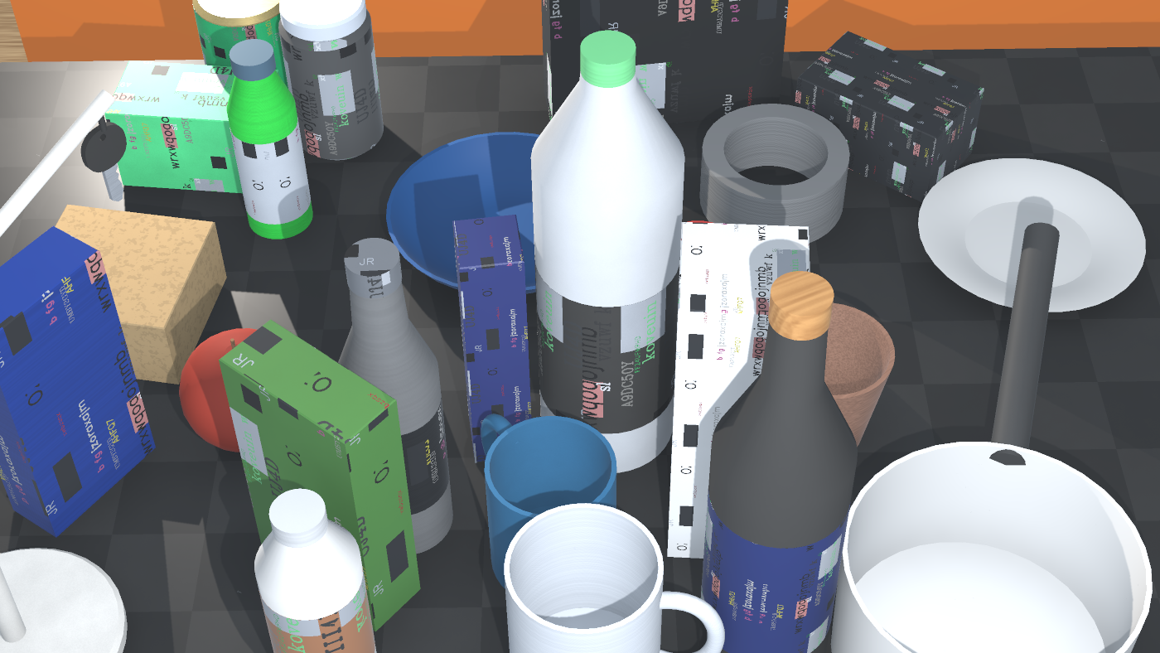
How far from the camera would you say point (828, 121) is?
4.347 ft

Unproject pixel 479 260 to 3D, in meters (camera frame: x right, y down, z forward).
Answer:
(-0.059, -0.038, 1.039)

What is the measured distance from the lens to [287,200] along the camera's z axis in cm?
128.8

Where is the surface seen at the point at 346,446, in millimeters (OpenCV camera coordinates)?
(-124, 64, 949)

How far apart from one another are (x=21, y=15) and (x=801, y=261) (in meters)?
1.013

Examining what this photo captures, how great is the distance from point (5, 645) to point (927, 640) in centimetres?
54.7

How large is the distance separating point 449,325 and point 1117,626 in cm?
49.0

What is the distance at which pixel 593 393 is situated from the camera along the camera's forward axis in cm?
110.2

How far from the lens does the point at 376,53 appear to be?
5.709 ft

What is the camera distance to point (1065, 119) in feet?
4.586

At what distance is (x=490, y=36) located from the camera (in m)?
1.726

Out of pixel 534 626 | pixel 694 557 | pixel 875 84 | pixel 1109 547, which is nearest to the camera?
pixel 534 626

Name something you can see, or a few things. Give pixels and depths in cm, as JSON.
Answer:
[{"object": "box", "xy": [64, 384], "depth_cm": 106.8}]

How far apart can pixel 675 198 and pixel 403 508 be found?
0.779ft

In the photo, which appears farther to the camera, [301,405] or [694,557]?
[694,557]

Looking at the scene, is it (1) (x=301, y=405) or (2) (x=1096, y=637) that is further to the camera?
(2) (x=1096, y=637)

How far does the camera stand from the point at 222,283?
1.277 meters

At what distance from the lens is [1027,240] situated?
1132 mm
